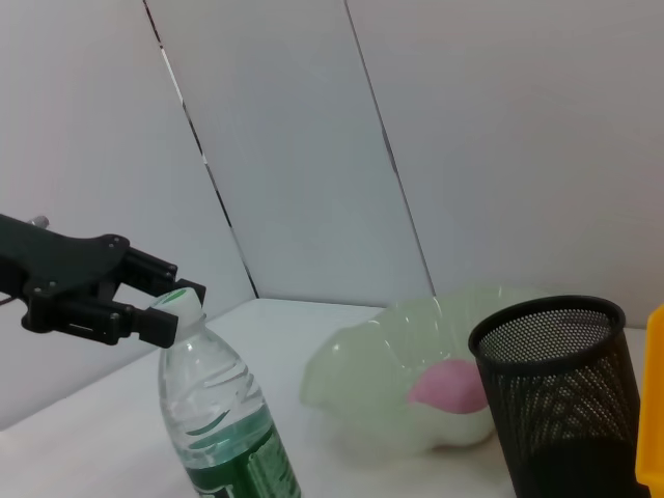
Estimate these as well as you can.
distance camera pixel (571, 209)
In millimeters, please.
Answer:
556 mm
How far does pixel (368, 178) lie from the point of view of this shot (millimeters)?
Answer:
727 mm
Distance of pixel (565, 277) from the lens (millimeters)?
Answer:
589 mm
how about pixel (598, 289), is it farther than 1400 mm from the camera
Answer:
No
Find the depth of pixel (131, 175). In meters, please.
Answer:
0.906 m
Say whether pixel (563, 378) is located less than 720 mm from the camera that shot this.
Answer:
Yes
